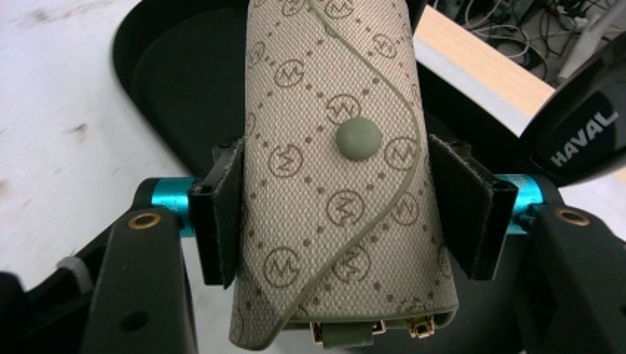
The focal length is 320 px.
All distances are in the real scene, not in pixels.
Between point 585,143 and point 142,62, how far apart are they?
0.258m

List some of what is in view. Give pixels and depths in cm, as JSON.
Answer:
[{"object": "grey-green snap button", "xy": [358, 140], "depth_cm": 8.5}]

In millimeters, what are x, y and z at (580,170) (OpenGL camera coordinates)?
(122, 3, -144)

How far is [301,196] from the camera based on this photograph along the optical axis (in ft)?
0.280

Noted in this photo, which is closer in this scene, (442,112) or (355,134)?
(355,134)

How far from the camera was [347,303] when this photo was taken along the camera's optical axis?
78 mm

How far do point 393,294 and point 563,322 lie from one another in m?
0.034

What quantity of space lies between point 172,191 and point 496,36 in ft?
5.288

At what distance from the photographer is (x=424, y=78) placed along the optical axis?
0.202 m

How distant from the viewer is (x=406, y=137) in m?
0.089

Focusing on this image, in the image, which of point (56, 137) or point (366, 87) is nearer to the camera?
point (366, 87)

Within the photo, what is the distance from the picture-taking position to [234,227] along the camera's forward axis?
86mm

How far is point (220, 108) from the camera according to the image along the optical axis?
0.687 feet

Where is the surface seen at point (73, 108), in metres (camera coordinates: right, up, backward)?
(-0.150, 0.043, -0.200)

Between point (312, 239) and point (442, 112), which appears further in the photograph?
point (442, 112)

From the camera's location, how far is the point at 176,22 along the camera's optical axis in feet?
0.789

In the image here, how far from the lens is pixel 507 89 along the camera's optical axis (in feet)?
0.830

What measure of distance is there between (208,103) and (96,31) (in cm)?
11.3
